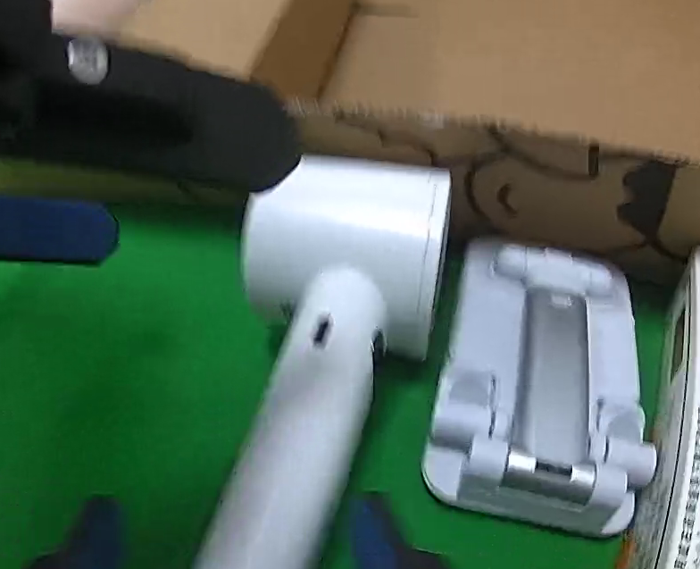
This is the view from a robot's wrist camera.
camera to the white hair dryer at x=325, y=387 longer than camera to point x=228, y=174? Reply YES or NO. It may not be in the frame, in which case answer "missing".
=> YES
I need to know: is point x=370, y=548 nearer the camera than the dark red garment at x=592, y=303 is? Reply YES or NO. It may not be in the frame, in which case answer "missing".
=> missing
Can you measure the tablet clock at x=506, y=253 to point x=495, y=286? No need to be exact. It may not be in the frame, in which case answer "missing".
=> missing
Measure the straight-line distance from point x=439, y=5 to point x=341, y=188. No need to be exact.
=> Somewhere around 21cm.
